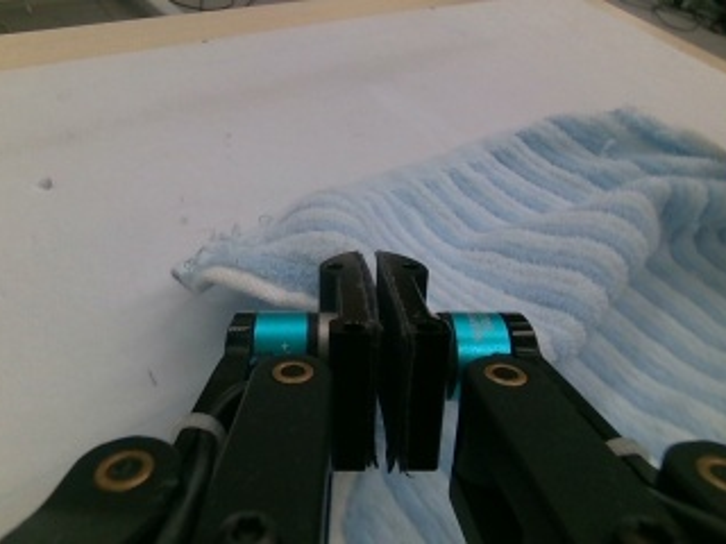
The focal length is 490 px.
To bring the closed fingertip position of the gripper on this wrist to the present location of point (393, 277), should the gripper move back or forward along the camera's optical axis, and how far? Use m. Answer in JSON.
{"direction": "back", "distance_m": 0.018}

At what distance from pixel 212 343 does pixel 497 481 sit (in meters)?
0.117

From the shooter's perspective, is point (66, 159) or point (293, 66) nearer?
point (66, 159)

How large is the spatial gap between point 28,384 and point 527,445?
5.58 inches

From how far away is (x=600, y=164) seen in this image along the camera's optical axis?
0.831ft

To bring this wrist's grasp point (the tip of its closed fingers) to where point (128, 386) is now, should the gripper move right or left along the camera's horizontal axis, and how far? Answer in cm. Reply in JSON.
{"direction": "left", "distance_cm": 7.2}

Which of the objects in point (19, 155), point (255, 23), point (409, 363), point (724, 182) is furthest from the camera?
point (255, 23)

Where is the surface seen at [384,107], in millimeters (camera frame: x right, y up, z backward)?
(12, 94, -282)

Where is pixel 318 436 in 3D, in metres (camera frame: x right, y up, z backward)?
(-0.005, -0.020, -0.059)

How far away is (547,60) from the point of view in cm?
38.1

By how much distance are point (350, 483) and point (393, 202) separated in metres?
0.120

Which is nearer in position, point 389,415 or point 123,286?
point 389,415

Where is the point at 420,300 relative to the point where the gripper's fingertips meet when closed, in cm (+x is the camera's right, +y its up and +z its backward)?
(1.0, 0.1, 2.5)

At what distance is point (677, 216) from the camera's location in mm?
238

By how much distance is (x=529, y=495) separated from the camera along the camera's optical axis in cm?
5.6

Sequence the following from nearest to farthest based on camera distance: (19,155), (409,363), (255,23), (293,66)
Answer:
(409,363), (19,155), (293,66), (255,23)

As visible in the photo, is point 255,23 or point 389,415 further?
point 255,23

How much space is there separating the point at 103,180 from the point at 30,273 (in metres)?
0.053

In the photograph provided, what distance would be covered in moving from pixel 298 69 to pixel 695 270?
23.2 centimetres

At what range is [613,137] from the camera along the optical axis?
259 mm

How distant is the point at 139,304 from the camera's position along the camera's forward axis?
16.3 centimetres

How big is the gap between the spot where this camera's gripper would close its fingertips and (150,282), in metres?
0.095

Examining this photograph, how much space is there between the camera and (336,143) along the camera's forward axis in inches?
9.81

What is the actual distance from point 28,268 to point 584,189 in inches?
9.45

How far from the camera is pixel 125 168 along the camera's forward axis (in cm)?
20.4

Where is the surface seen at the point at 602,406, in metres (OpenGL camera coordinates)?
(0.083, -0.047, -0.180)

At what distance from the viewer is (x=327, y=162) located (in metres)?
0.238
